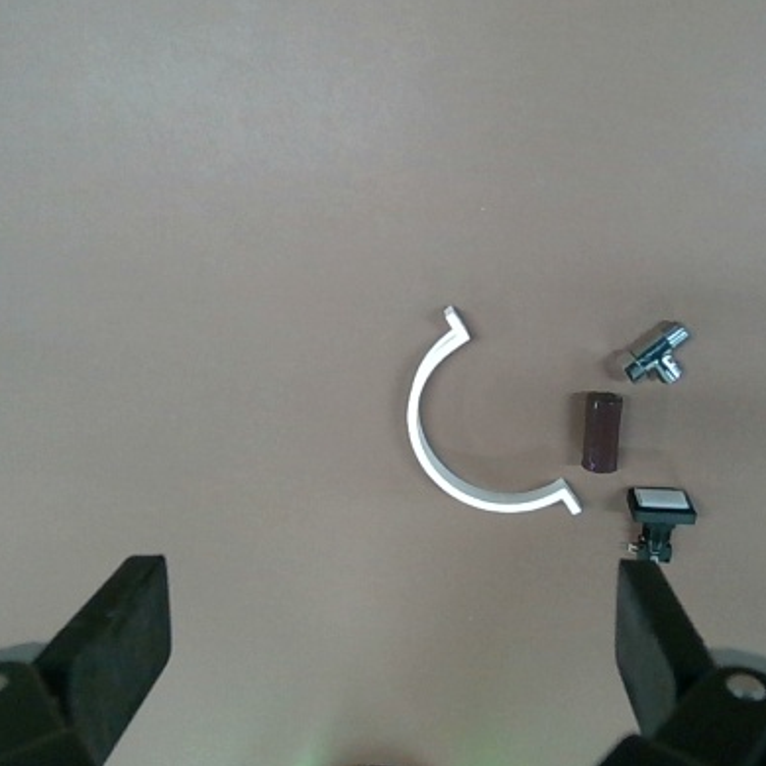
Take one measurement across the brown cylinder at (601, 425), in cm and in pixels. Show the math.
Physical size ≈ 6.4 cm
Edges: (598, 472), (604, 394)
Size in pixels = √((604 - 598)² + (472 - 394)²) = 78 px
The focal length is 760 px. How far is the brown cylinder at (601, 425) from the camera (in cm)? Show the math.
Distance from the camera = focal length × physical size / size in pixels = 760 × 6.4 / 78 = 62.4 cm
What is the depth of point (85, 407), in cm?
65.4
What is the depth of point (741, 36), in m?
0.574
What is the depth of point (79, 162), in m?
0.614
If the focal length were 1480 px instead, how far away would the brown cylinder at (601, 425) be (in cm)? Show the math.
Distance from the camera = focal length × physical size / size in pixels = 1480 × 6.4 / 78 = 121.4 cm
